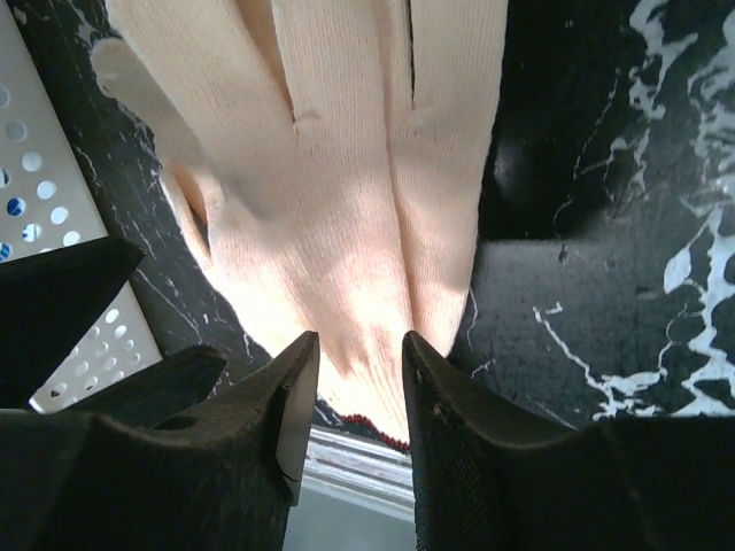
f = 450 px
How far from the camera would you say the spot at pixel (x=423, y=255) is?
It's roughly 15.6 cm from the lens.
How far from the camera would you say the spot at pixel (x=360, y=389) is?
It's roughly 19.9 cm from the lens.
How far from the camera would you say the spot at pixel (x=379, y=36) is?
It's roughly 12.3 cm from the lens.
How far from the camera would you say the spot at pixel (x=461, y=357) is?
It's roughly 20.0 cm from the lens.
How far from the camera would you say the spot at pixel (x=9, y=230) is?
It's roughly 20.1 cm from the lens.
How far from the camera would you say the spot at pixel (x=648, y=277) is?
It's roughly 14.0 cm from the lens.
